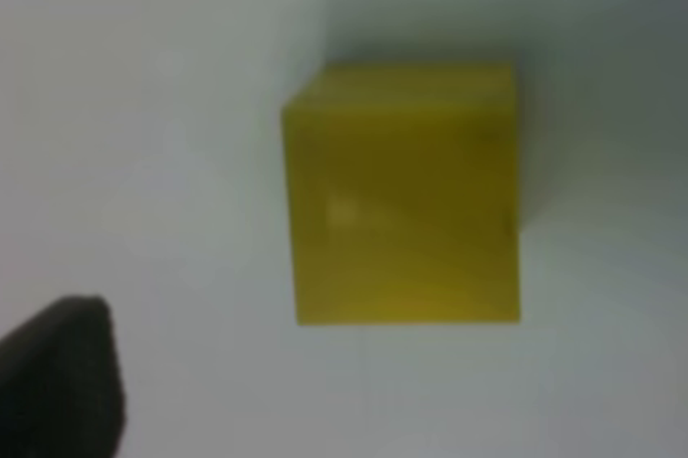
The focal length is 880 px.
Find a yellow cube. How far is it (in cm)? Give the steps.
Location: (406, 196)
Opposite edges: (288, 195), (518, 191)
Span in pixels = √((518 − 288)² + (195 − 191)²) = 230 px
Physical span ≈ 3.8 cm
Distance from the camera = focal length × physical span ÷ span in pixels = 880 × 3.8 ÷ 230 = 14.5 cm
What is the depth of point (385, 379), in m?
0.18
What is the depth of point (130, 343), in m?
0.19
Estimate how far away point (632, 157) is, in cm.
17.0
